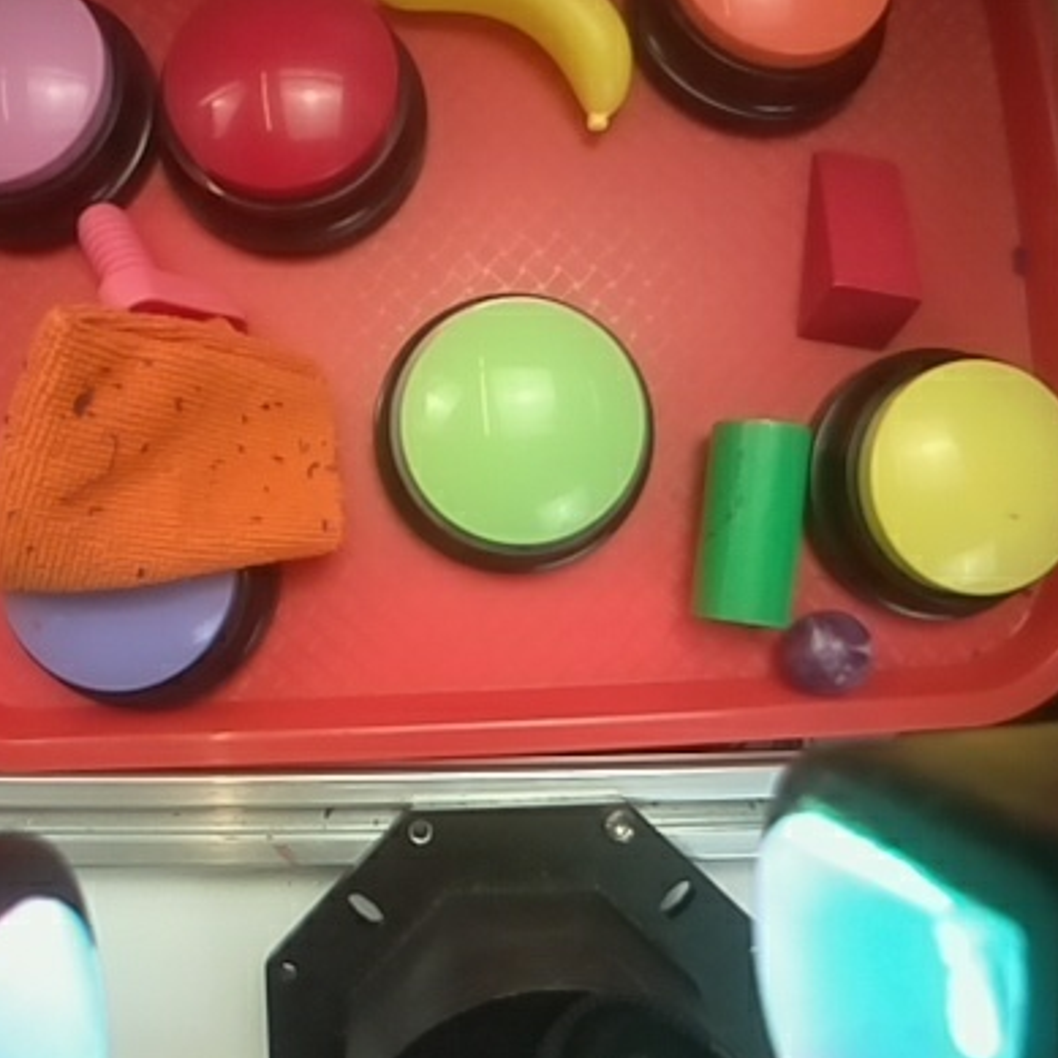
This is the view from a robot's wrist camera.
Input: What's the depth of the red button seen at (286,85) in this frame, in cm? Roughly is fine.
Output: 26 centimeters
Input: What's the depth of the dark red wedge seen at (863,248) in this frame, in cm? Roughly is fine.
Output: 27 centimeters
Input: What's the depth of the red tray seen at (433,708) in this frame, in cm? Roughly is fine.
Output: 29 centimeters
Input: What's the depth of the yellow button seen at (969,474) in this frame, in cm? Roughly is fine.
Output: 26 centimeters
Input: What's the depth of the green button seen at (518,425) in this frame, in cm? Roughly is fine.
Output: 27 centimeters
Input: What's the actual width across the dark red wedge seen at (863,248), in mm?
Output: 34 millimeters
